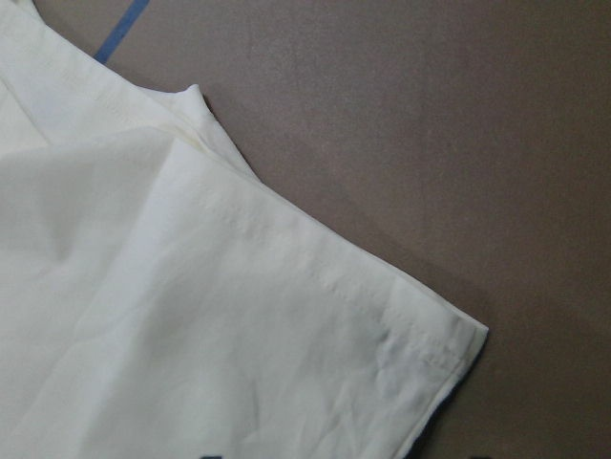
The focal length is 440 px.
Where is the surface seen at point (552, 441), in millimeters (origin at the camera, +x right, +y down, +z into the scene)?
(86, 75, 155)

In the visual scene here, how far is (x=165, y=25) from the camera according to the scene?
0.797 ft

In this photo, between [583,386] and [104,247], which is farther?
[104,247]

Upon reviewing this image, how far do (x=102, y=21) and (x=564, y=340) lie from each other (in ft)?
0.936

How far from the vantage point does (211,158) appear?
19.9 centimetres

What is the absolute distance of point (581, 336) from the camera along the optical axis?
157 millimetres

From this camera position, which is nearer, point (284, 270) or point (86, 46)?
point (284, 270)

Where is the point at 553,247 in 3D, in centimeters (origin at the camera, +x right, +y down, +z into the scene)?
(9.2, 0.7, 16.4)

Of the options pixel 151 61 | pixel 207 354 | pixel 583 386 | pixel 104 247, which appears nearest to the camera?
pixel 583 386

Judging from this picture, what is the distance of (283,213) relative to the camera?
18.7 cm

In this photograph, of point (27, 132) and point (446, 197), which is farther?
point (27, 132)

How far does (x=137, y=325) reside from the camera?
7.69 inches

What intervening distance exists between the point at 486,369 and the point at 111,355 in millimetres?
160

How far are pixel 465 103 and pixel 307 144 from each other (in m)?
0.070

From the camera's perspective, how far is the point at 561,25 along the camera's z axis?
179mm

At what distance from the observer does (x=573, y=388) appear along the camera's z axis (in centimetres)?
15.5

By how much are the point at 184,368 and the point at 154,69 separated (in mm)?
158

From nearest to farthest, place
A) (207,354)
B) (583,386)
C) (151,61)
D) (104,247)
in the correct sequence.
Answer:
1. (583,386)
2. (207,354)
3. (104,247)
4. (151,61)

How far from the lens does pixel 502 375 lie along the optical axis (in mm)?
163

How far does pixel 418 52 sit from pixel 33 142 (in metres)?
0.213

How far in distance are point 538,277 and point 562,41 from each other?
9.6cm

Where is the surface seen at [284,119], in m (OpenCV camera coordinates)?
(-0.010, -0.052, 0.210)

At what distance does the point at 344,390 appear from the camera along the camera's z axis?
0.566 ft
